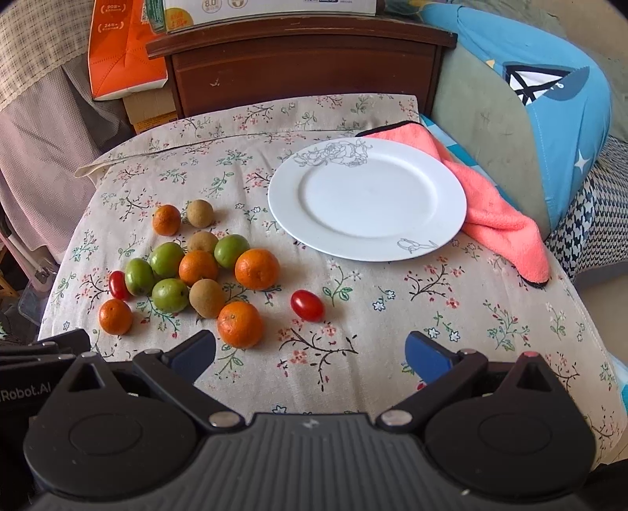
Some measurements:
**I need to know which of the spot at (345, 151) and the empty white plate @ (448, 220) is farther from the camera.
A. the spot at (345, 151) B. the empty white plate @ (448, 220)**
A.

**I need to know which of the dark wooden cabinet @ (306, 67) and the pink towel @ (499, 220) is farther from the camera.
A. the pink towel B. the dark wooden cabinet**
B.

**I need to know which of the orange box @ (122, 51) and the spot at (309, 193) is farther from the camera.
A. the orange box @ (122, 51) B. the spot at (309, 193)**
A.

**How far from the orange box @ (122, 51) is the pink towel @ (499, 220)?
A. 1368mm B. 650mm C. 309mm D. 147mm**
B.

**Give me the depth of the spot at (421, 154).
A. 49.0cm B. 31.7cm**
B.

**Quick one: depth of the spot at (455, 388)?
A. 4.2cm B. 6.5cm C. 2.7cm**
B.

